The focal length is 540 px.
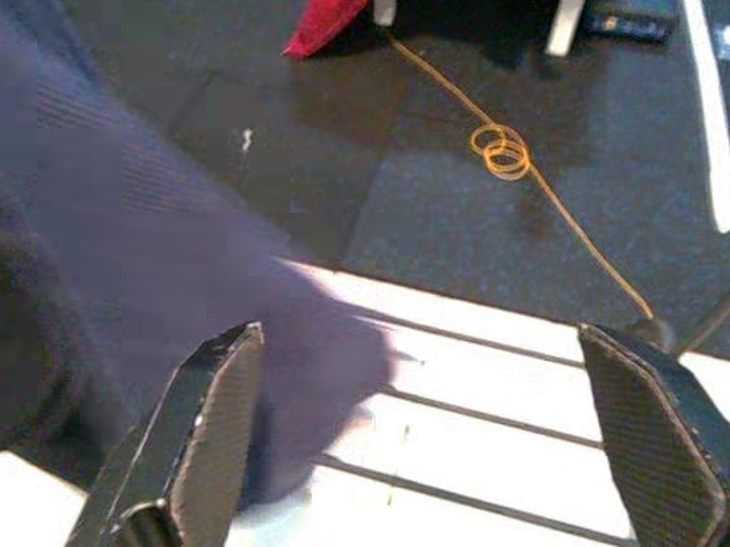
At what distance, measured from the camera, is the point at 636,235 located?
40.04 inches

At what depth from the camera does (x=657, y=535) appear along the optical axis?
0.081m

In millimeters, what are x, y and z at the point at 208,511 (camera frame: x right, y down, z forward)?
(-23, 34, 78)

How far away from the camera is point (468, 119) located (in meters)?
1.204

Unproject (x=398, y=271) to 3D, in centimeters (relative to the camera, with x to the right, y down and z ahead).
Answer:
(5.9, -0.3, 94.7)

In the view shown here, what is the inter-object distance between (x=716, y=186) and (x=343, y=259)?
31.56 inches

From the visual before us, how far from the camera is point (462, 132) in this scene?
1.175 m

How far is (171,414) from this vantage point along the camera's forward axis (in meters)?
0.076

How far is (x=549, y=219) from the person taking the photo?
40.63 inches

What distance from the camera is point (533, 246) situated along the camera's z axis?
99.2cm

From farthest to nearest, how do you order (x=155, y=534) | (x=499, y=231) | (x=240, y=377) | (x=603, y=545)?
(x=499, y=231) > (x=603, y=545) > (x=240, y=377) > (x=155, y=534)

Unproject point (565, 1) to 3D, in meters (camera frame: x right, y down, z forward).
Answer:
(0.470, -0.637, 1.248)

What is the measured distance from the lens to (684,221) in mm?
1042

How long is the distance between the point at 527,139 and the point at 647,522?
1.181 metres

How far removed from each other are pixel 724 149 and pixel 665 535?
1368 millimetres

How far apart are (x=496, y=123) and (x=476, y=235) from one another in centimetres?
34.4

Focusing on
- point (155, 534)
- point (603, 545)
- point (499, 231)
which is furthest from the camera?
point (499, 231)

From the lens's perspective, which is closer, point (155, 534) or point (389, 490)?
point (155, 534)

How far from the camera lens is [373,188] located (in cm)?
105.9

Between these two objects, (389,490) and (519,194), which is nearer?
(389,490)

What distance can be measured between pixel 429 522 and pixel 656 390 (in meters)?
0.730

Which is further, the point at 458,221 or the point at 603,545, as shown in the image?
the point at 458,221

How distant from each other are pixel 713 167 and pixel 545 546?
0.887m
